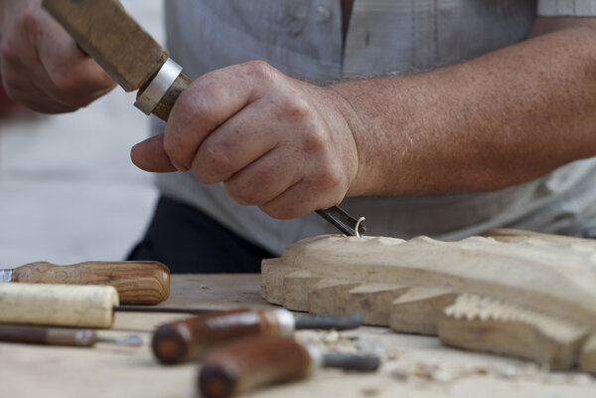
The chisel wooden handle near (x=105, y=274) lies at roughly 0.711 metres from the camera.
